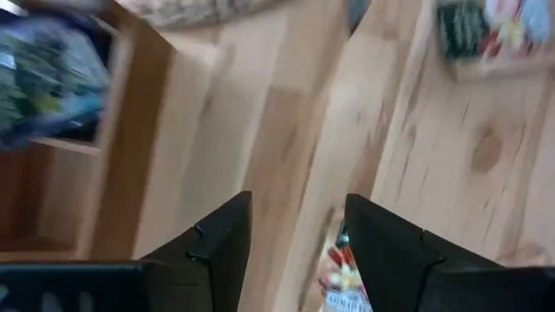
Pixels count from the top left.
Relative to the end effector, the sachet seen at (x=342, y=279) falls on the right.
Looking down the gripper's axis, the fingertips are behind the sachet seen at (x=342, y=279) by 51 millimetres.
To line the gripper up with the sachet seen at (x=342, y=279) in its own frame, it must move 83 millimetres down.
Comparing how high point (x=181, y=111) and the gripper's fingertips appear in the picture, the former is higher.
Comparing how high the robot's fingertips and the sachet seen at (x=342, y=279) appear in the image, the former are higher.
